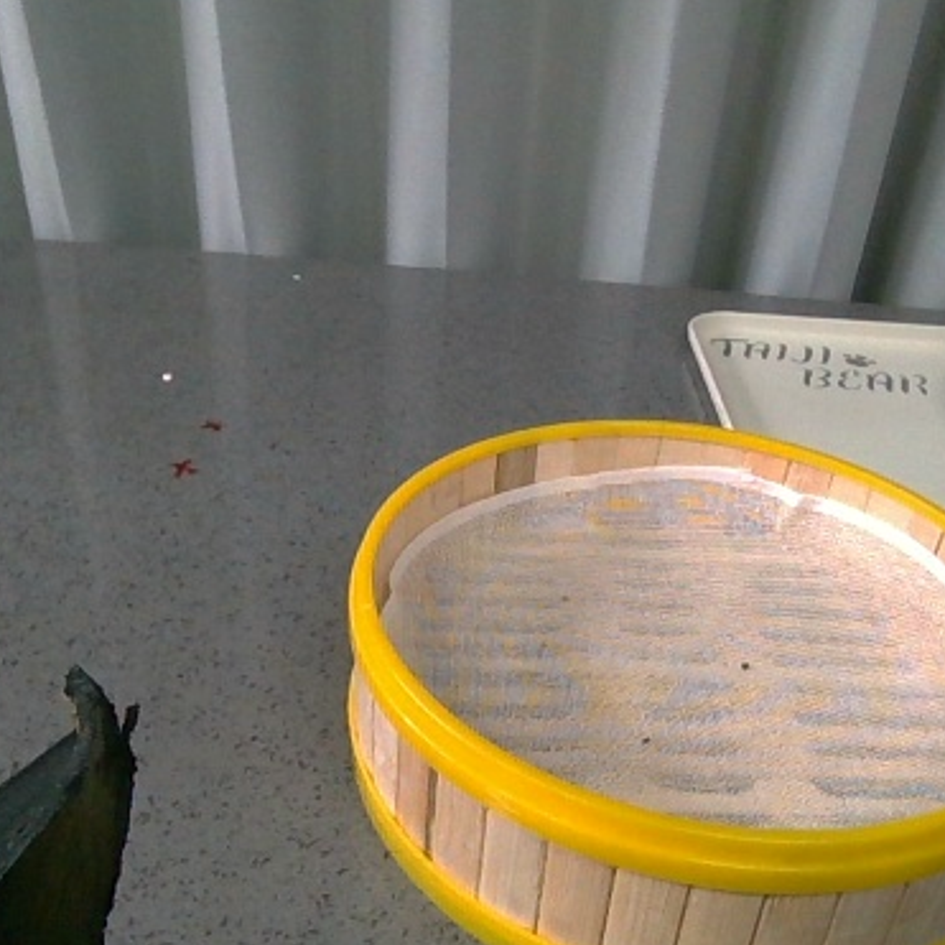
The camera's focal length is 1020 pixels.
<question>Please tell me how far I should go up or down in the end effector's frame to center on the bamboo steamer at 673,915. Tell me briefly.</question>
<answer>It's 0.13 m down.</answer>
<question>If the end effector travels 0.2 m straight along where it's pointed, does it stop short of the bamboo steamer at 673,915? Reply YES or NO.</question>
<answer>NO</answer>
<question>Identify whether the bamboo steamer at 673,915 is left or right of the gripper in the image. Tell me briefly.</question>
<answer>Right, as far as I can tell.</answer>
